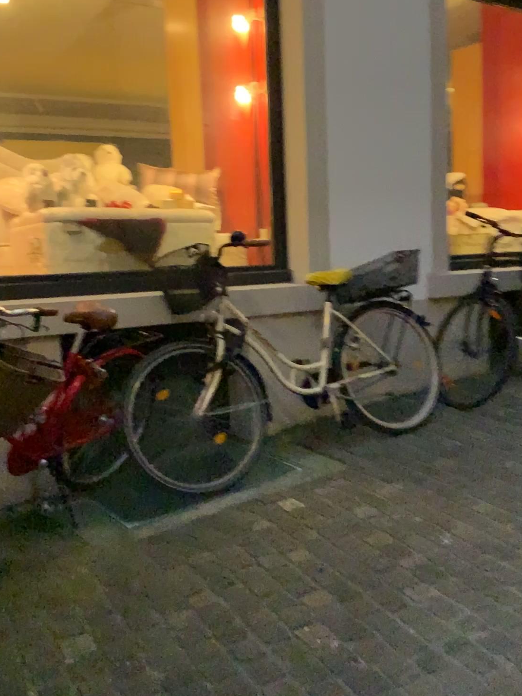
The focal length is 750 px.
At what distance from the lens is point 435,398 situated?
14.0ft

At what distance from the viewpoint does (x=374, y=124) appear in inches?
173

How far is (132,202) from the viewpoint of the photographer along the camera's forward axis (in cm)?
388

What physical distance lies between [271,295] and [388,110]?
1.39 metres

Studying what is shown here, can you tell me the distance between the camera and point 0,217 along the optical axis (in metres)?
3.33

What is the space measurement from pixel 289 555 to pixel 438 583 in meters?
0.54

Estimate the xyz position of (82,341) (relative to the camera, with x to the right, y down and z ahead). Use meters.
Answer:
(-0.85, -0.03, 3.61)

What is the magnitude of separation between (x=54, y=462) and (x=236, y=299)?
1275mm

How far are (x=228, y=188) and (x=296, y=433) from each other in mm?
1724

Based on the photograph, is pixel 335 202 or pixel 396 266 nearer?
pixel 396 266

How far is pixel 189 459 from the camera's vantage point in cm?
337

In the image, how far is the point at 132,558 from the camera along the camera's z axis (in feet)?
9.06

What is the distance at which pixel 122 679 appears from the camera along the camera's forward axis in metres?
2.08

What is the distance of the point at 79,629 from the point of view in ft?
7.60

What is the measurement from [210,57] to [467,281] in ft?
7.05

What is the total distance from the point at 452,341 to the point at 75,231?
2298 millimetres

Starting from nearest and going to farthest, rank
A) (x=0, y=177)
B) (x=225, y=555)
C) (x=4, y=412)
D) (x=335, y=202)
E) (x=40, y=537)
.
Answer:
1. (x=4, y=412)
2. (x=225, y=555)
3. (x=40, y=537)
4. (x=0, y=177)
5. (x=335, y=202)

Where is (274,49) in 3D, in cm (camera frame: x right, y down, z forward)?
(8, -165, 415)

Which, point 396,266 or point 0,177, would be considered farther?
point 396,266

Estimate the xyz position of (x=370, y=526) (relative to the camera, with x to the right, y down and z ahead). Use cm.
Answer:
(42, 69, 290)

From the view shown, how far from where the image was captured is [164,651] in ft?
7.19

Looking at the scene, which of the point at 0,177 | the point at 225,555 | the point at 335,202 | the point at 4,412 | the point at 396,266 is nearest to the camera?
the point at 4,412

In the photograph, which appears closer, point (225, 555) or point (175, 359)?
point (225, 555)
